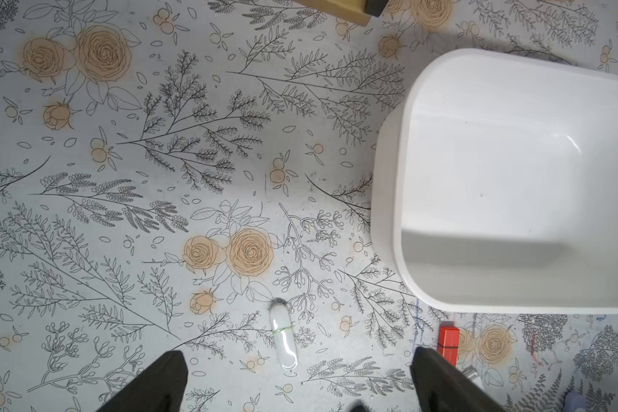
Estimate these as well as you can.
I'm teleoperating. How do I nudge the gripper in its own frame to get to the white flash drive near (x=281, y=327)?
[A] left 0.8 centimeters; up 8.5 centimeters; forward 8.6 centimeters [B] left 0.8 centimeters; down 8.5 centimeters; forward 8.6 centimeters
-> [B] left 0.8 centimeters; down 8.5 centimeters; forward 8.6 centimeters
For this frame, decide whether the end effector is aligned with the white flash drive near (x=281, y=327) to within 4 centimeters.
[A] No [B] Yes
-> [A] No
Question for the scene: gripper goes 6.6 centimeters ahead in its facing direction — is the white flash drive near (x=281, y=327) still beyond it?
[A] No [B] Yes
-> [B] Yes
